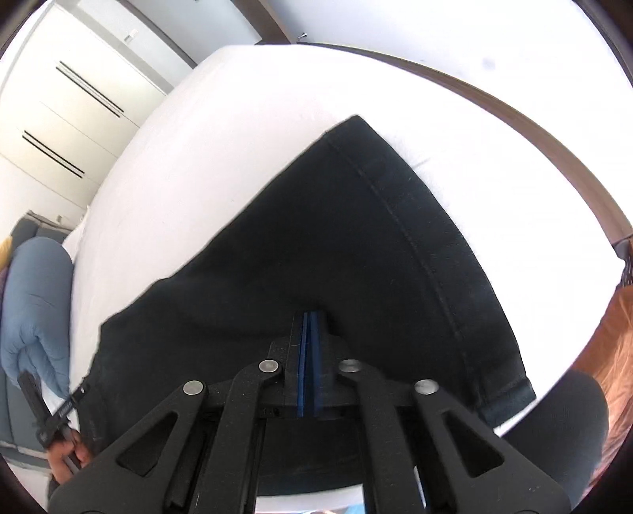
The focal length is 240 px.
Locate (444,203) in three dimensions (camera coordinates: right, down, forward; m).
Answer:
(0.101, -0.039, 0.163)

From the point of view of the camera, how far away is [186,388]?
0.229 feet

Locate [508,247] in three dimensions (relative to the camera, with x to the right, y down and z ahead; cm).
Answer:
(13.4, -0.5, 12.7)

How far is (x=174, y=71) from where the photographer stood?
183.6 cm

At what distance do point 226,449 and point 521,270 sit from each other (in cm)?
18.0

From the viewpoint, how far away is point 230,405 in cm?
6.2

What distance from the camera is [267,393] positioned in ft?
0.248

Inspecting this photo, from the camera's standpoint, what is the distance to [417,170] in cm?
18.5

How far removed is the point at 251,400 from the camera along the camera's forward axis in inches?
2.60

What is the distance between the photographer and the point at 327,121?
0.880 ft

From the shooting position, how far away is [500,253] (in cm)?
12.9

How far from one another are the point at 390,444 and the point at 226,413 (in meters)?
0.047

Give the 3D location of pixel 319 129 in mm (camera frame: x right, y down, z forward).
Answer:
(10, -150, 268)

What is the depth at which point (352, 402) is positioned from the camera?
0.070m
